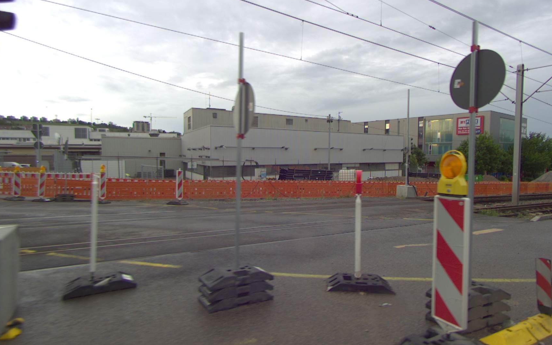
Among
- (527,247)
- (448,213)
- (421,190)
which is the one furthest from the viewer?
(421,190)

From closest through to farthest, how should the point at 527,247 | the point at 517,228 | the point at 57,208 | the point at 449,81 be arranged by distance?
the point at 449,81 < the point at 527,247 < the point at 517,228 < the point at 57,208

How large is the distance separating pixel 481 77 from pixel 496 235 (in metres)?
5.75

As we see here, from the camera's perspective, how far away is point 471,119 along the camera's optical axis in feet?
10.3

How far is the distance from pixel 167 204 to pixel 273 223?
5.21 metres

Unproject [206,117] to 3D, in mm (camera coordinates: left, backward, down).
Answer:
(10948, -50351, -8367)

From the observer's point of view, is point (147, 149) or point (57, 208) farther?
point (147, 149)

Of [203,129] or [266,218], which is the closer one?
[266,218]

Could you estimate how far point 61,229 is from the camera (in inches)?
279

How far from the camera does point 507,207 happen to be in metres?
14.4

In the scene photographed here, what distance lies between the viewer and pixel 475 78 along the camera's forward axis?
10.7 feet

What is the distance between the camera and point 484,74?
120 inches

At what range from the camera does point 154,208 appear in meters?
10.5

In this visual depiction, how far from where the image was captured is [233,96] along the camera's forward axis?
3.79 m

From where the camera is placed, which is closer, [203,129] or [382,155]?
[203,129]

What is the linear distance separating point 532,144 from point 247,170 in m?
72.5

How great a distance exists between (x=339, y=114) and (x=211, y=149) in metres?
36.7

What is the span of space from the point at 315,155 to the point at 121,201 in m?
34.8

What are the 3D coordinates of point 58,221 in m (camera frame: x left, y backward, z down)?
(5.49, -8.08, 1.18)

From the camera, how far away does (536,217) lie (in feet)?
34.8

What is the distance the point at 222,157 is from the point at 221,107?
76.7 feet

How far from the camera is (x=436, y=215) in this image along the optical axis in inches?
108

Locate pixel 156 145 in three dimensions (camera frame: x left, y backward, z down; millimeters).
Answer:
(19928, -53227, -4373)
